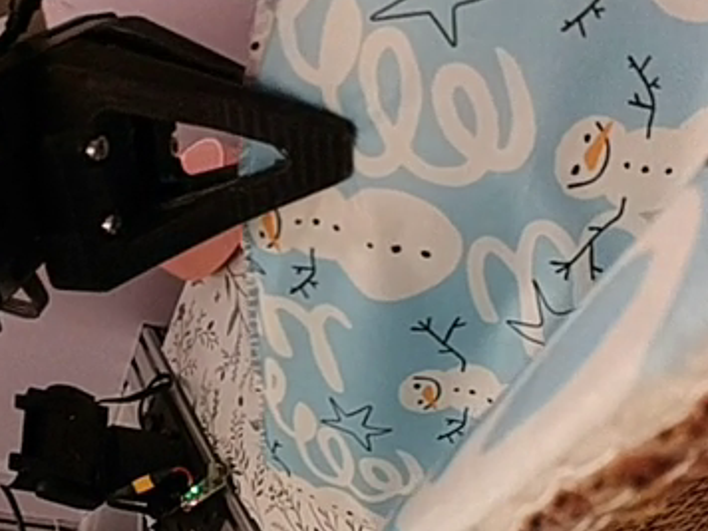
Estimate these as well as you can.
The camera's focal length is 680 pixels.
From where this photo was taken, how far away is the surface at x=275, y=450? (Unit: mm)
About 259mm.
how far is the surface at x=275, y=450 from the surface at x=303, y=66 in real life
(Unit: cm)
About 15.6cm.
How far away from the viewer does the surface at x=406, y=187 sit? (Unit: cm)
About 16.8cm.
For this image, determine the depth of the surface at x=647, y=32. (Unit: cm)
About 13.5cm.
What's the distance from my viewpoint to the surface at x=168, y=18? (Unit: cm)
About 63.9cm.
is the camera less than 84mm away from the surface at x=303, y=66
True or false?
False.
